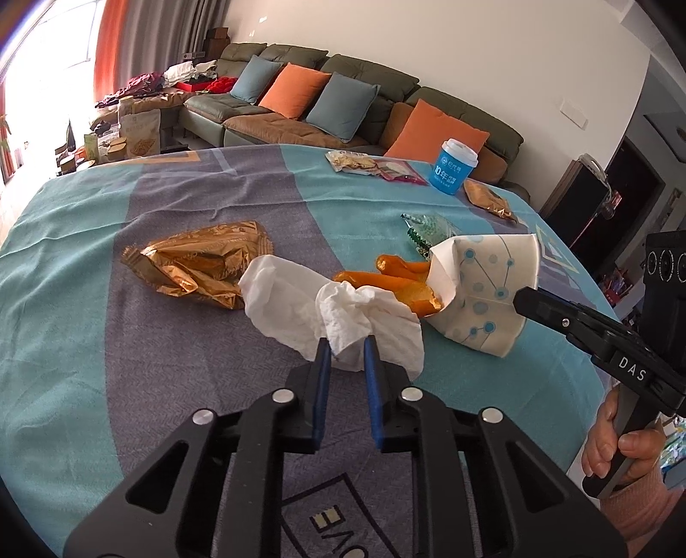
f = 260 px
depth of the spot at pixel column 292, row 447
Looks like 0.062 metres.
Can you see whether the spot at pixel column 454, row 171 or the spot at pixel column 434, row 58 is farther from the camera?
The spot at pixel column 434, row 58, I'd say.
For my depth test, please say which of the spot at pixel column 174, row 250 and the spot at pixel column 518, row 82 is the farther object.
Farther: the spot at pixel column 518, row 82
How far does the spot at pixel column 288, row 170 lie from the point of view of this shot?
0.268 metres or so.
